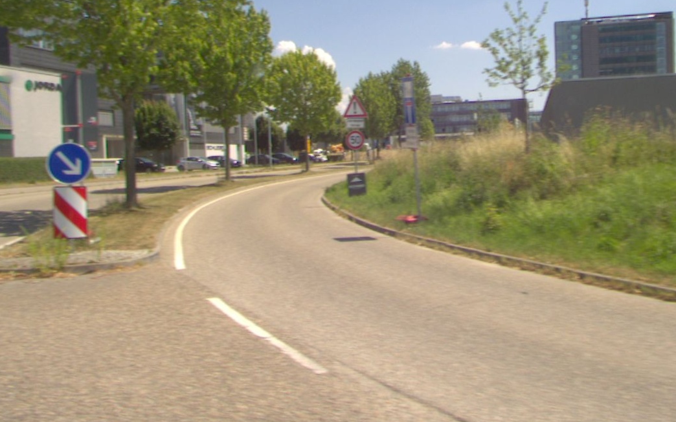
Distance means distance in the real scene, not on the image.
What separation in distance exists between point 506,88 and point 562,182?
263cm

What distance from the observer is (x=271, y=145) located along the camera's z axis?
2207 inches

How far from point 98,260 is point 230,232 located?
4.70 metres

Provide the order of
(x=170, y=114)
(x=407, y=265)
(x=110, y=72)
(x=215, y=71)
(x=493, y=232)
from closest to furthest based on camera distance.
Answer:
(x=407, y=265)
(x=493, y=232)
(x=110, y=72)
(x=215, y=71)
(x=170, y=114)

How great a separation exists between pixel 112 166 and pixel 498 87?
37.3m

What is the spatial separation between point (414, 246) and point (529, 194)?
2426 mm

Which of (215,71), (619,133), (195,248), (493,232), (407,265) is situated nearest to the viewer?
(407,265)

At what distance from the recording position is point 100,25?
54.5 feet

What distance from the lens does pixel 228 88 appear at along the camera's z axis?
30035mm

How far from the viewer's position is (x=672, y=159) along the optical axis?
11.4 metres

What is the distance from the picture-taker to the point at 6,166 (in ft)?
116

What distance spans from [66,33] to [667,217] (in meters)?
13.4

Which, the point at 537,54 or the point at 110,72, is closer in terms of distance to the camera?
the point at 537,54

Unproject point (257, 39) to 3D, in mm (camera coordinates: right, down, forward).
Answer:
(-3833, -7911, 30632)

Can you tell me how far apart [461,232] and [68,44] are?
42.1ft

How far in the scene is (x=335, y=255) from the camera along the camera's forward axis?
10.4 metres

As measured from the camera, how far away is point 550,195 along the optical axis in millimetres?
11537

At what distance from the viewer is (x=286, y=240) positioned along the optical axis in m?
12.6

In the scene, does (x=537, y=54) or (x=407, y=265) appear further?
(x=537, y=54)

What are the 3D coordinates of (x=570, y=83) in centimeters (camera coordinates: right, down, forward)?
(632, -332, 1661)

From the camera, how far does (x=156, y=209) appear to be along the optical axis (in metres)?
17.8

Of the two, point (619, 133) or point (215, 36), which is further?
point (215, 36)

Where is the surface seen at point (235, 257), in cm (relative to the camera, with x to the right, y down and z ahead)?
(-161, 71, 1046)
